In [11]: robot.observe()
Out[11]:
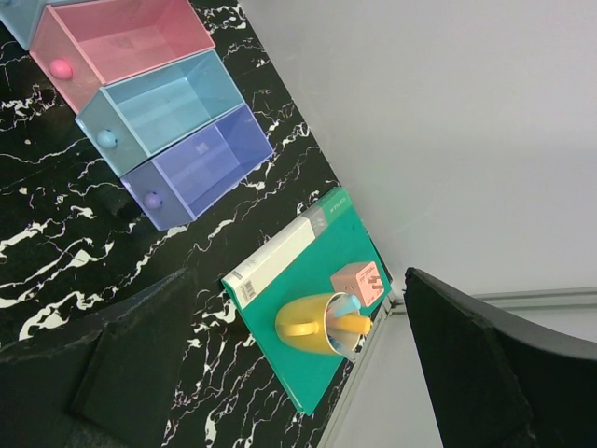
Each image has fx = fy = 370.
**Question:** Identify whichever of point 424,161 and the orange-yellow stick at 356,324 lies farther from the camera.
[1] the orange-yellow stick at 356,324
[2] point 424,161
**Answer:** [2]

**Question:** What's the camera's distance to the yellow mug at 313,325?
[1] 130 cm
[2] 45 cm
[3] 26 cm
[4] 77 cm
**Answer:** [2]

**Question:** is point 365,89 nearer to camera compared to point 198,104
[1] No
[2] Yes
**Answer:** [1]

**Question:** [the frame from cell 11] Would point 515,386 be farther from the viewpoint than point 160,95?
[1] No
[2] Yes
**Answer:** [1]

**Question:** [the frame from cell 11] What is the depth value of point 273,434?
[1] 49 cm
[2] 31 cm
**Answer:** [1]

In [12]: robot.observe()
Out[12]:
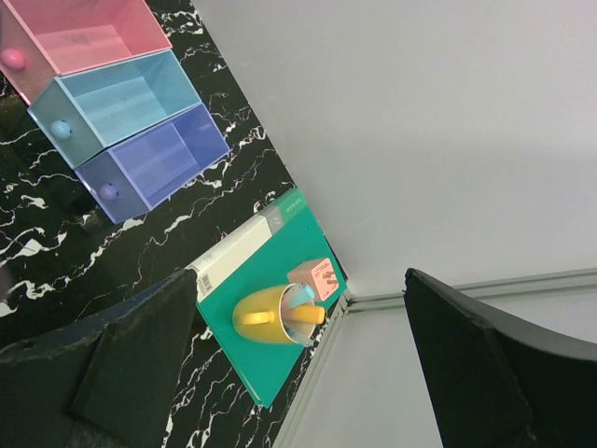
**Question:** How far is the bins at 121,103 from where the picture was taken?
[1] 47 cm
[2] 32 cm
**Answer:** [1]

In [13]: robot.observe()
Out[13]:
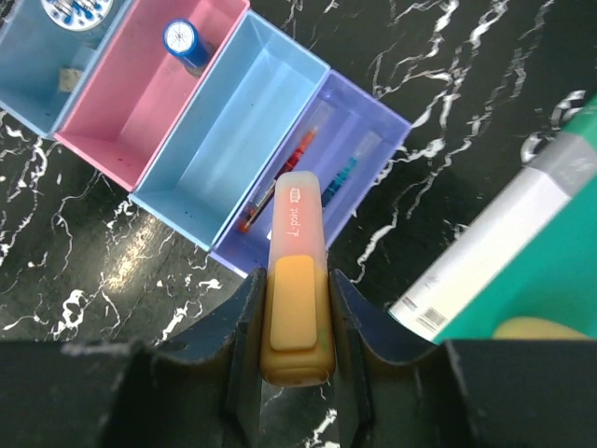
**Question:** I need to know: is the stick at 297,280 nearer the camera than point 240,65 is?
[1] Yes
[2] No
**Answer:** [1]

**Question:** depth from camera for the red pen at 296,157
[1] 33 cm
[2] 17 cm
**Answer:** [1]

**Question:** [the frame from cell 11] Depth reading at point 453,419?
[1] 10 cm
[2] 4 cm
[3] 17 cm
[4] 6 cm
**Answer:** [1]

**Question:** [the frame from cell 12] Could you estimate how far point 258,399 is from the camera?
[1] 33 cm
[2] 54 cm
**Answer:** [2]

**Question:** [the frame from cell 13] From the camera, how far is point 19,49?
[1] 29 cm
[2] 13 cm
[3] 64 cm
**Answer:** [1]

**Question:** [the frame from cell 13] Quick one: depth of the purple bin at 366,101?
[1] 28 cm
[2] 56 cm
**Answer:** [1]

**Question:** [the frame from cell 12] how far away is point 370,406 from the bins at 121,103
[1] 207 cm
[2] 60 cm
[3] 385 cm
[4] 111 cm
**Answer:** [2]

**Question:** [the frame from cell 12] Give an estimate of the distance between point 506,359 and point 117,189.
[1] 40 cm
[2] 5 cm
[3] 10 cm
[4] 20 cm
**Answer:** [1]

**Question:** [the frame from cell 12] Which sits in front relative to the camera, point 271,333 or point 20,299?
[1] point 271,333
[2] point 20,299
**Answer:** [2]

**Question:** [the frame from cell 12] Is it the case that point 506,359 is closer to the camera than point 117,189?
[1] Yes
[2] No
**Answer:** [1]

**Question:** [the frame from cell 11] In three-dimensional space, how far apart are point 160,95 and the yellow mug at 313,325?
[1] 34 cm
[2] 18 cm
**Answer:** [1]

